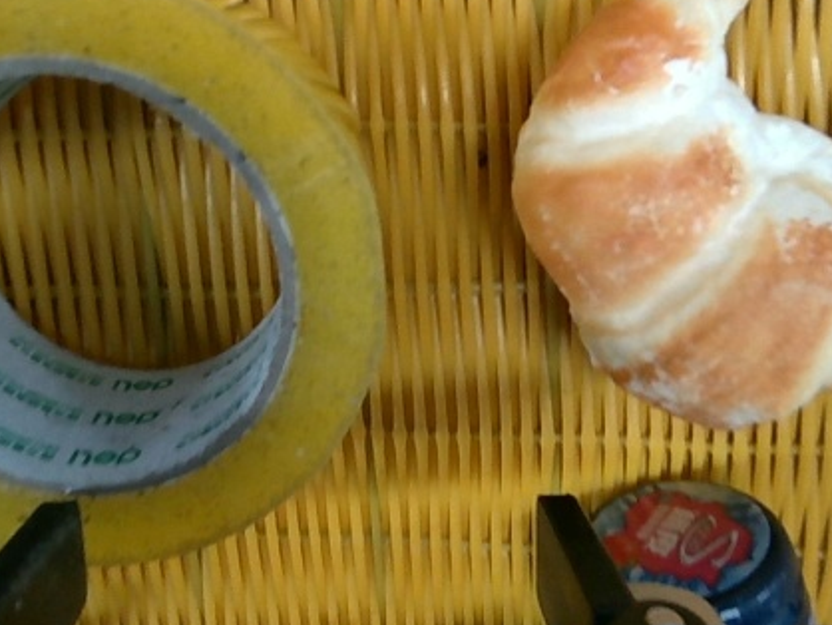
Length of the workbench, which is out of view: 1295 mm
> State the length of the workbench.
1295 mm
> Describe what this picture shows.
A roll of yellow tape, a croissant-shaped pastry and a dark blue item with a red design on top sit on a yellow woven surface, with dark gripper fingers at the bottom edge.
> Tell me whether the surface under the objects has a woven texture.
Yes, the surface is woven.
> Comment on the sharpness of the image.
The image is a little soft and grainy, but the main objects are easy to make out.
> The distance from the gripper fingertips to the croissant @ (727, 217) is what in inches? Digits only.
4.0
